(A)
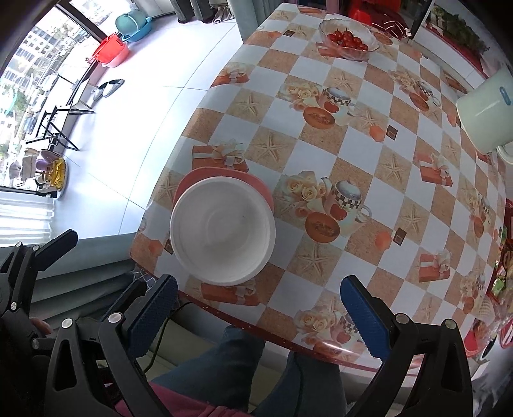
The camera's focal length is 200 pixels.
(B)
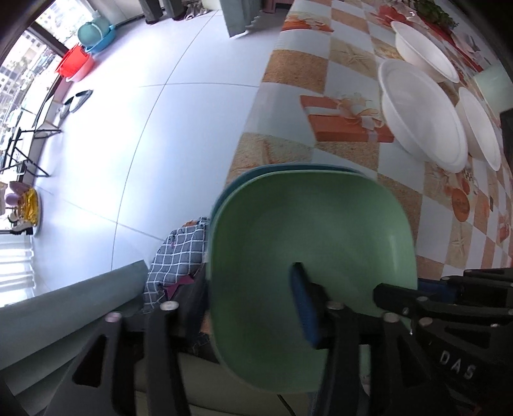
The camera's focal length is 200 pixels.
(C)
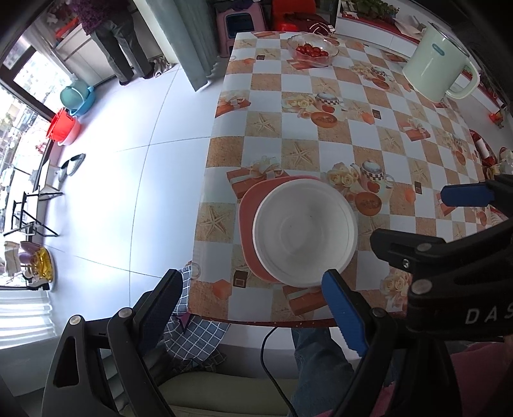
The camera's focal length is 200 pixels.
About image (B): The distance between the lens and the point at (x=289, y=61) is 6.1 inches.
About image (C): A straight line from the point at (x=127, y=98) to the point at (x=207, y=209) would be 62.1 inches long.
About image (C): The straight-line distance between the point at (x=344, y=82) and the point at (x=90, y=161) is 62.7 inches.
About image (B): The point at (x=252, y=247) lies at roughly 5.0 inches from the camera.
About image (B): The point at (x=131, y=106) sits 30.6 inches from the camera.
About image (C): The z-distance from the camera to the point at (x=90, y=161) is 41.9 inches.
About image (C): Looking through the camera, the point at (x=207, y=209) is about 12.3 inches away.
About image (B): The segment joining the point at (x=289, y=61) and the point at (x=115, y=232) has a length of 36.3 inches.
